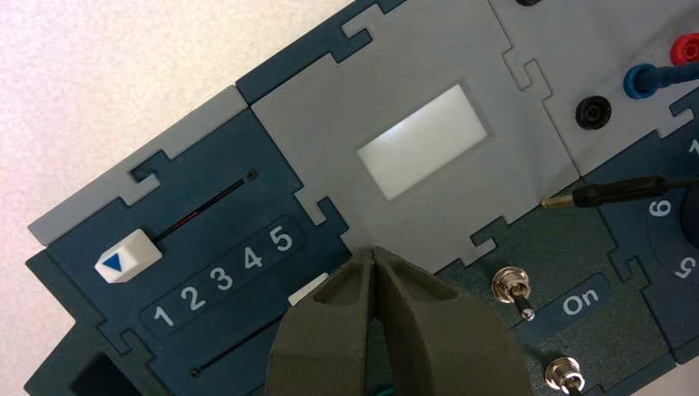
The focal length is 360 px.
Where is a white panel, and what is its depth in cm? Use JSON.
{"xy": [422, 143], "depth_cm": 14.4}
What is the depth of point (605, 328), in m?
0.163
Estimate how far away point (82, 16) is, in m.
0.205
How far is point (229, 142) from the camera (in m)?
0.138
